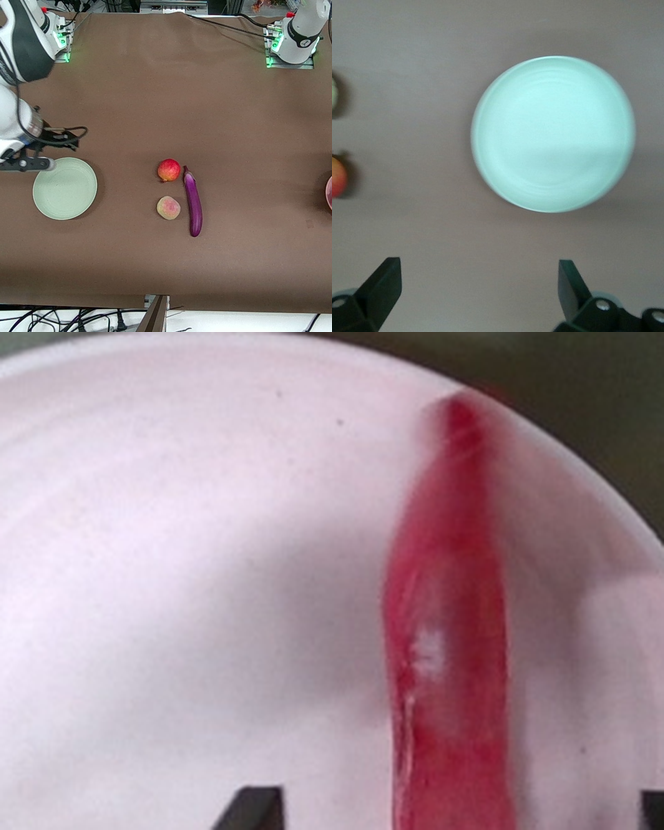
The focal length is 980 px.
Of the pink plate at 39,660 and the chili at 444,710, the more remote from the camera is the pink plate.
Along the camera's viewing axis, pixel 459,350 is 0.18 m out.
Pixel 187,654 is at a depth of 0.21 m.
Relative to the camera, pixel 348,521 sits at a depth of 0.20 m.
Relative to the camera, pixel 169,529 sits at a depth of 0.20 m.
